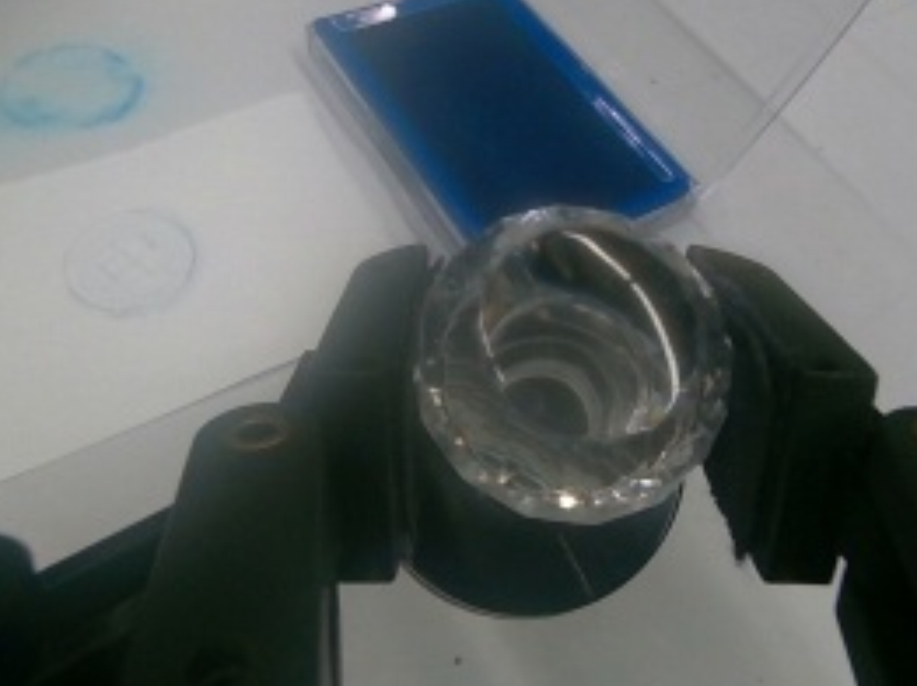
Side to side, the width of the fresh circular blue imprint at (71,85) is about 4.8 centimeters.
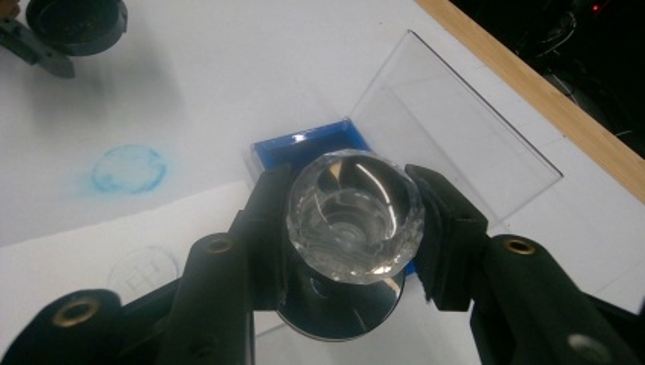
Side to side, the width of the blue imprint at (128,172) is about 4.9 centimeters.
